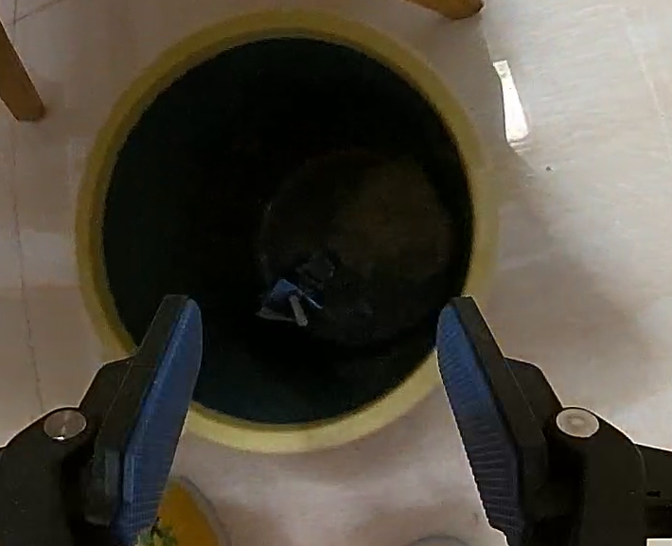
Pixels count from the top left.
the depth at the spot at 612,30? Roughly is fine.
33 cm
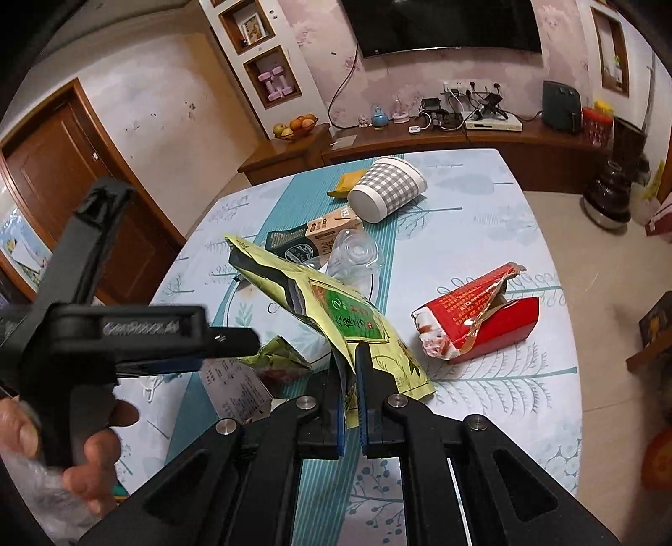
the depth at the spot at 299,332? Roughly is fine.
26 cm
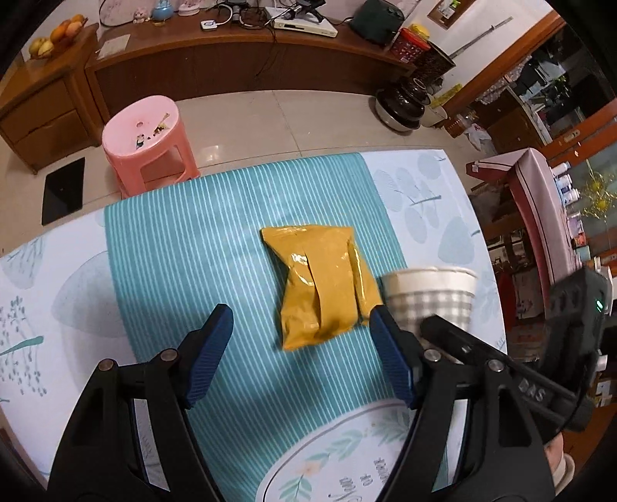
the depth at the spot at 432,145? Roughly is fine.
155 cm
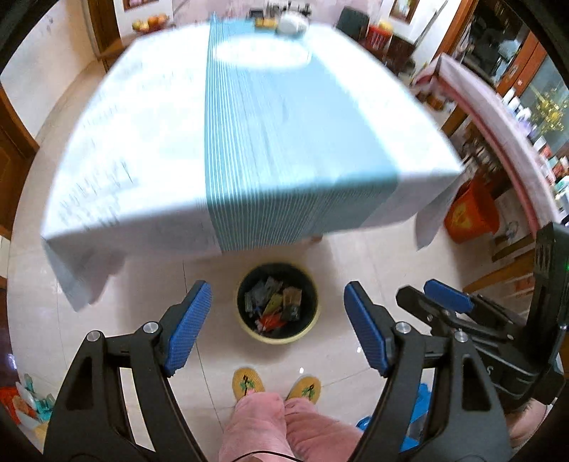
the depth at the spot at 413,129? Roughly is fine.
30 cm
